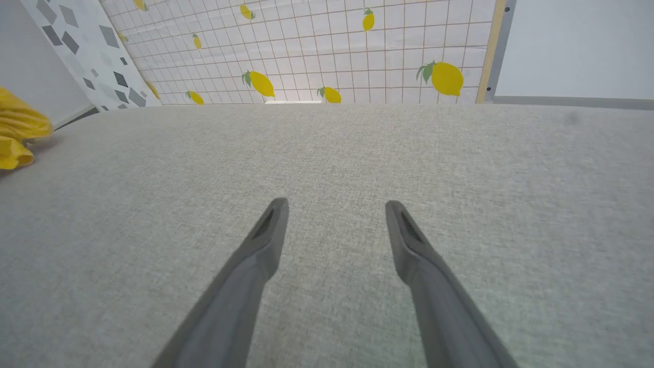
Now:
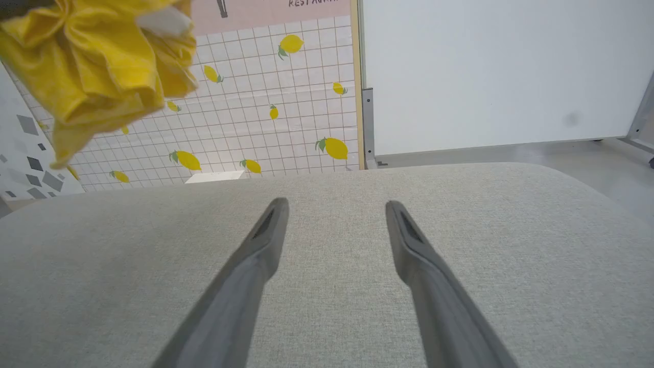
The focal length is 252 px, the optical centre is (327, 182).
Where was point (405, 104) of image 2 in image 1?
[565, 19]
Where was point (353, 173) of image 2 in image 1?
[537, 106]
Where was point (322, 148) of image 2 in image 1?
[426, 77]
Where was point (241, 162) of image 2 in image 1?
[319, 90]
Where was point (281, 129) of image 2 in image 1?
[375, 46]
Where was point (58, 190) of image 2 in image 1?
[143, 108]
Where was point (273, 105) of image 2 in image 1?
[369, 9]
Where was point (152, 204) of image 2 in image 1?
[200, 127]
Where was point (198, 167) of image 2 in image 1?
[271, 94]
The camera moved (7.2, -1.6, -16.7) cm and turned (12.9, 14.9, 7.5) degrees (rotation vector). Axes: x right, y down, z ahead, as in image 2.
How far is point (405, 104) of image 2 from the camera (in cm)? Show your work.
Same point in image 1: (565, 19)
Lens distortion: too large to triangulate
Depth: about 103.7 cm
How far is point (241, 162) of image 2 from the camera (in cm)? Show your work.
Same point in image 1: (319, 90)
Lens distortion: small
With the camera's turn undone = (319, 90) rotated by (-12.9, -14.9, -7.5) degrees = (245, 154)
Parallax in y = 154 - 162 = -8 px, too small to triangulate
Depth: about 100.5 cm
